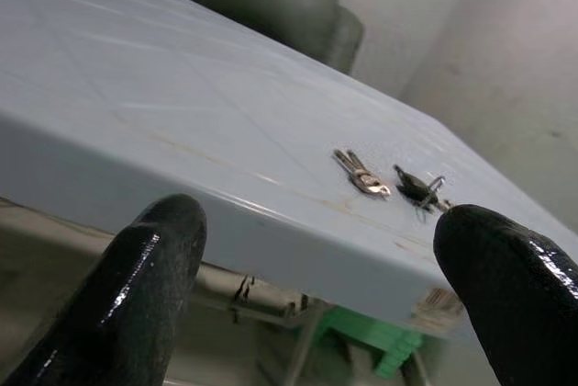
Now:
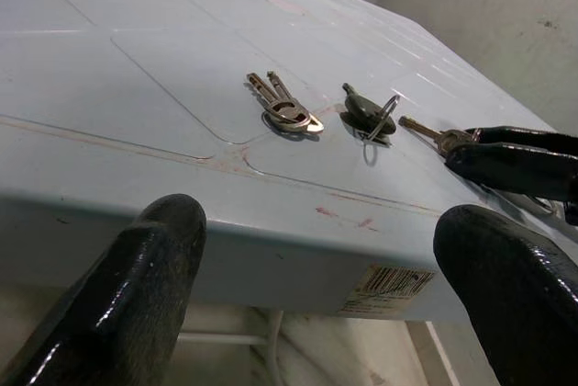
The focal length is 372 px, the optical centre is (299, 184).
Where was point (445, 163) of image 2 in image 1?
hidden
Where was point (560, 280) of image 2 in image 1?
on the gripper
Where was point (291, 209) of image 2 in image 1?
[380, 240]
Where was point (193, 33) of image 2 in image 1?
[289, 116]
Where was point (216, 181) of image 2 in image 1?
[334, 215]
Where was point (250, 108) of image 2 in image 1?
[340, 174]
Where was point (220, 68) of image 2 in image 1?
[314, 144]
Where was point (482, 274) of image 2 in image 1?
on the gripper
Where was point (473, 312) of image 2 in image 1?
on the gripper
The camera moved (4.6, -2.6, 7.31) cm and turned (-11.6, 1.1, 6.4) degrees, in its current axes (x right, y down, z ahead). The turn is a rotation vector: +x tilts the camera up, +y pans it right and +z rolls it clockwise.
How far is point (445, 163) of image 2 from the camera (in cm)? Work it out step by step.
Same point in image 1: hidden, so can't triangulate
Depth by eye ≈ 23.5 cm
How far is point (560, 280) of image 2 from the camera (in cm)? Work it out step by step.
Same point in image 1: it moves with the camera, so can't triangulate
Depth by eye ≈ 6.2 cm
